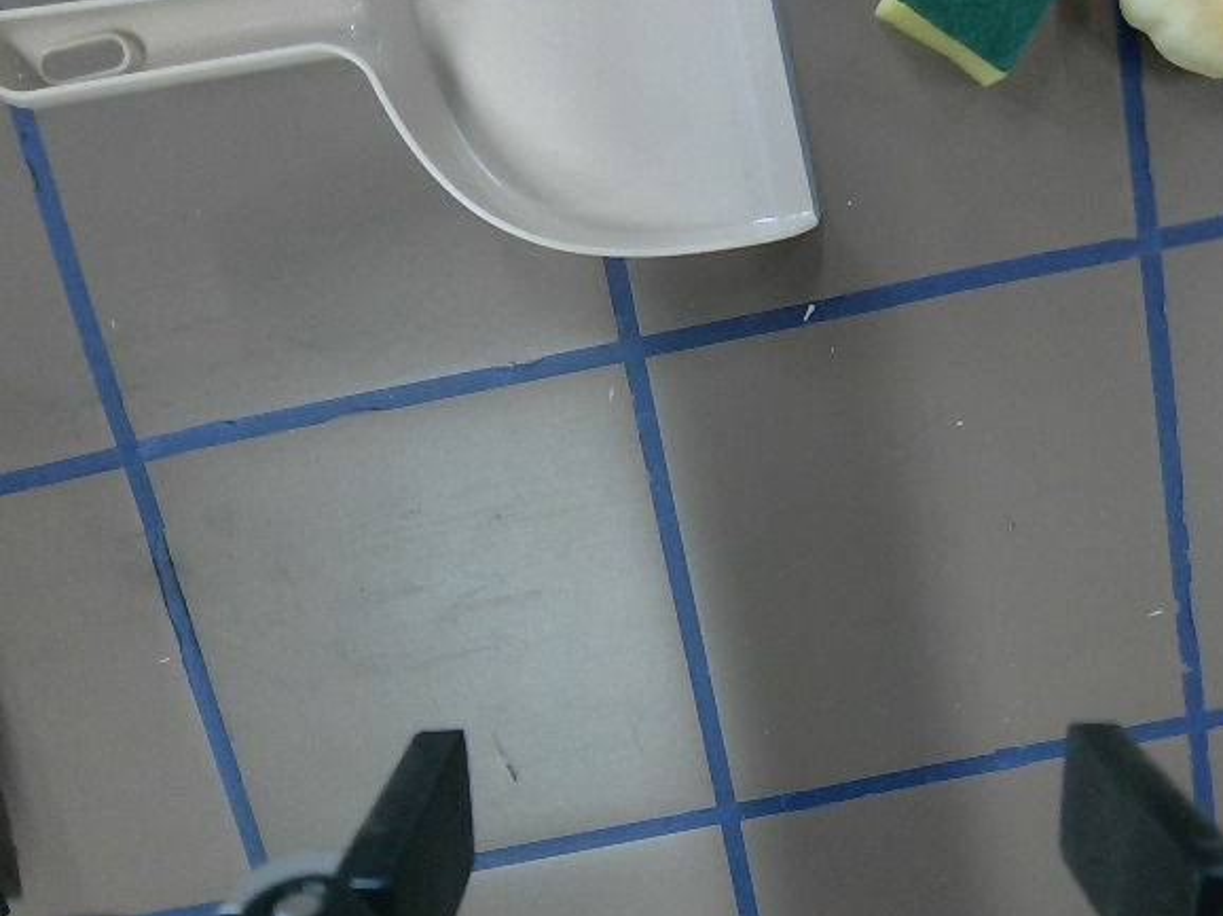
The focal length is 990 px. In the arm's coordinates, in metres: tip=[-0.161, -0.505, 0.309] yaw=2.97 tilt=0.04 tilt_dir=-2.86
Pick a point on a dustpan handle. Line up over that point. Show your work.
Dustpan handle: pixel (176, 37)
Where the gripper would land: (712, 453)
Offset right in the picture: about -0.191 m
Offset up in the picture: about 0.165 m
Picture right, in the arm's axes = (cos(yaw), sin(yaw)) = (cos(2.97), sin(2.97)) = (-0.985, 0.171)
Picture up, in the arm's axes = (-sin(yaw), cos(yaw)) = (-0.171, -0.985)
Move = offset right * picture right + offset up * picture up = -0.191 * (-0.985, 0.171) + 0.165 * (-0.171, -0.985) = (0.160, -0.195) m
New position = tip + move = (-0.161, -0.505) + (0.160, -0.195) = (-0.001, -0.700) m
Distance to move = sqrt(0.160^2 + (-0.195)^2) = 0.252 m
Already lined up (within 0.02 m)? 0.252 >= 0.02, so no
